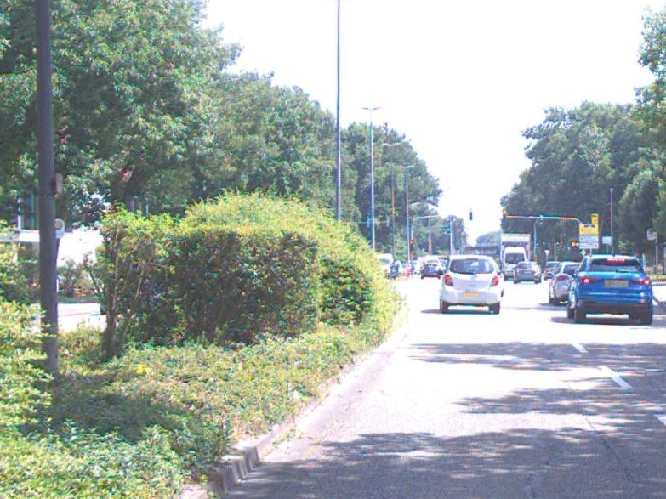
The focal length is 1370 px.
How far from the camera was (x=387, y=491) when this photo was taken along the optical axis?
8905mm

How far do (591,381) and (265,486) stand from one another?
27.0ft

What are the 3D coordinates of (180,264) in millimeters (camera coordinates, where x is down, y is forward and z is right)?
(188, 18221, -1952)

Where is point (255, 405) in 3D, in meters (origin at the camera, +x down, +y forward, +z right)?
(1.24, 11.56, -0.63)

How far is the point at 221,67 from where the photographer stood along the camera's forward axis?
6886 centimetres

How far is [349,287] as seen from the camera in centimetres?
2323

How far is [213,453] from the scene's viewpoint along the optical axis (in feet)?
29.7

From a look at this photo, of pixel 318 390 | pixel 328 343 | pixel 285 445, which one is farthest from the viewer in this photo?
pixel 328 343

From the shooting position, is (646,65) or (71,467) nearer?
(71,467)

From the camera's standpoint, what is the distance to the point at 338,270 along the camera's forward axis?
23347mm

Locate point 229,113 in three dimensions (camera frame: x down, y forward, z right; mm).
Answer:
(-6482, 69607, -5110)

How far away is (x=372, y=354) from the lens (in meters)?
20.7

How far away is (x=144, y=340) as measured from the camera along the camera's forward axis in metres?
18.5

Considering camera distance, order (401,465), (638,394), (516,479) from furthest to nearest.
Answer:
(638,394) > (401,465) > (516,479)

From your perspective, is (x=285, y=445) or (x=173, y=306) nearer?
(x=285, y=445)

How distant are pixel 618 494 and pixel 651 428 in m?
3.56

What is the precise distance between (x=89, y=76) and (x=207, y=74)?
1939 centimetres

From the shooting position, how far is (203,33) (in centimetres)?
6254

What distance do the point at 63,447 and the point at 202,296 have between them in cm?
1221

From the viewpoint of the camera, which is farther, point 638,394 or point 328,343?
point 328,343

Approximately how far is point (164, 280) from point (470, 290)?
749 inches

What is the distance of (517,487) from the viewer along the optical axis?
29.3 feet

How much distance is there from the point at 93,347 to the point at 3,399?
1312cm
